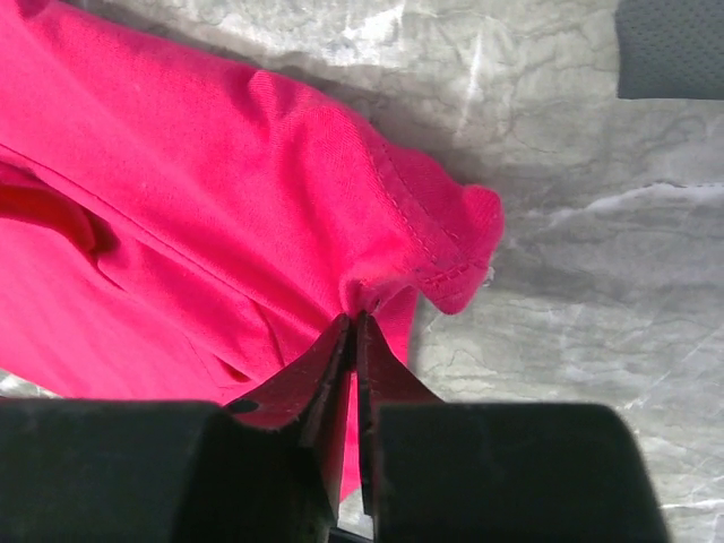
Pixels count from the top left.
> Distance of the hemmed cloth near [226, 192] from the lens, in millimetres? No need to be exact. Number only.
147
> Depth to pixel [69, 234], please. In millimetres, please. No need to be exact. Number only.
189
> Along the viewing direction, how far away is pixel [337, 155], in millimetres? No need to be exact. Number only.
126
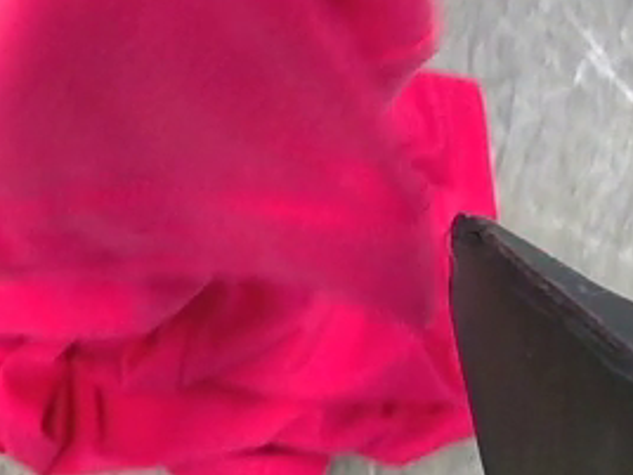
> Distance of pixel [331, 336] from the lens, in millimetres? No need to be exact. Number only.
340
> Depth to pixel [421, 22], please. In millimetres, please. No need to be exact. Number only.
128
> Along the viewing direction, how far away is pixel [95, 466], in millimetres? No need to be exact. Number only.
344
